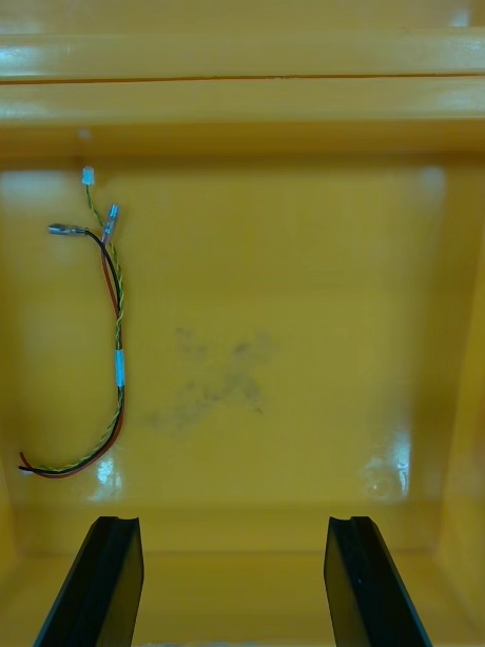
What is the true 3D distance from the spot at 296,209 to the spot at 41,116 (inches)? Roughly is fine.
About 5 in apart.
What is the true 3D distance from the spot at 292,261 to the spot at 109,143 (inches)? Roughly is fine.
About 4 in apart.
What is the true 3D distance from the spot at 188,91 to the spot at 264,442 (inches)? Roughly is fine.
About 8 in apart.
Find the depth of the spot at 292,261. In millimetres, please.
It's 238 mm away.
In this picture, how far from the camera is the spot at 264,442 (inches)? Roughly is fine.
Approximately 11 in.
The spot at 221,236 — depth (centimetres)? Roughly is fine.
23 cm, roughly.
